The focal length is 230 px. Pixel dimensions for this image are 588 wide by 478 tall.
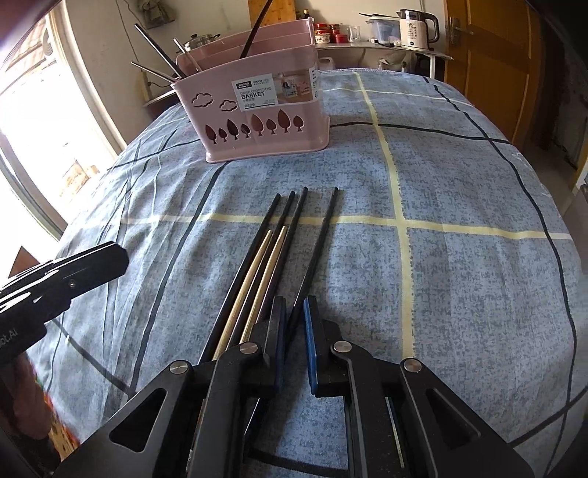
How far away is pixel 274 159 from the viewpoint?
212mm

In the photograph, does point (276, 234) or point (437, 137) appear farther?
point (437, 137)

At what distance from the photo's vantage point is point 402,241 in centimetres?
13.5

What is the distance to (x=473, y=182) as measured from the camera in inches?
5.92

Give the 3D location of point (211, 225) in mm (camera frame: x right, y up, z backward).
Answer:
(-66, 18, -176)

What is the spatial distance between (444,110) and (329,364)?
0.371 meters

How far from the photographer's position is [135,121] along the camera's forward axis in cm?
103.6

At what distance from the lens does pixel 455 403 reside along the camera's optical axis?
0.044 meters

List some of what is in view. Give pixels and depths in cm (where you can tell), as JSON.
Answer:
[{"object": "pink plastic divided basket", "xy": [257, 110], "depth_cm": 18.9}, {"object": "blue checked worktop cloth", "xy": [459, 294], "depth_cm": 10.8}, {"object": "window", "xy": [33, 121]}]

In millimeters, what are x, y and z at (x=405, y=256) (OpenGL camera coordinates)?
(71, -6, -130)

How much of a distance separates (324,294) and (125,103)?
1615mm

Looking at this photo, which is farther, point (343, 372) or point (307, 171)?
point (307, 171)

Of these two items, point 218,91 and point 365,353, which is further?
point 218,91

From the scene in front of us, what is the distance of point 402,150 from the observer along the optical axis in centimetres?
18.9

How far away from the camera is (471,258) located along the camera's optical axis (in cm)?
11.7

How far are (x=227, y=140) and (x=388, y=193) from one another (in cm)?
17.5

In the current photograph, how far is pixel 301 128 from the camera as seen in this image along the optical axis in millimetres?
202

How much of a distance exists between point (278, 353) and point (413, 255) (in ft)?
0.334
